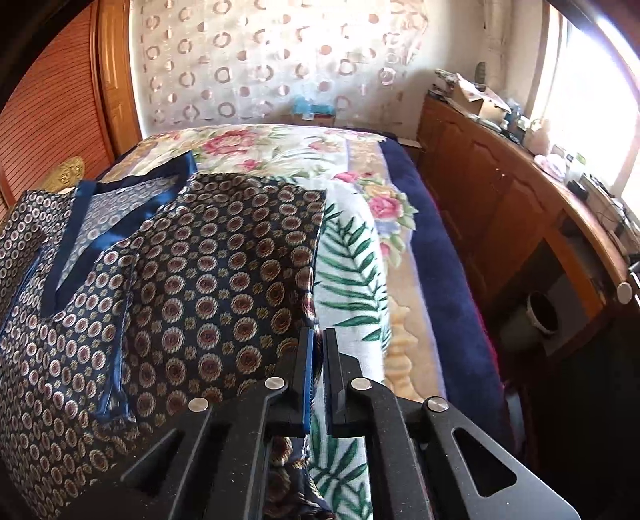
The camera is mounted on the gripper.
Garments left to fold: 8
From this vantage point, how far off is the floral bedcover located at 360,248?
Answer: Approximately 204 mm.
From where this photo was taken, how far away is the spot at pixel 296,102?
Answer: Approximately 1522 mm.
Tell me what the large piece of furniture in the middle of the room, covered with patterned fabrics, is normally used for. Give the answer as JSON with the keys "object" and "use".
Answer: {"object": "bed", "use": "sleeping or resting on"}
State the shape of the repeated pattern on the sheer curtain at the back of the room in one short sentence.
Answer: The pattern is made of round circles and rings.
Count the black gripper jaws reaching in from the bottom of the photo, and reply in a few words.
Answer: Two gripper jaws.
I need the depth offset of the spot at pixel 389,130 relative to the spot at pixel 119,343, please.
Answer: Approximately 1555 mm.
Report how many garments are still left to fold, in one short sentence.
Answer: There are 8 garments left to fold.
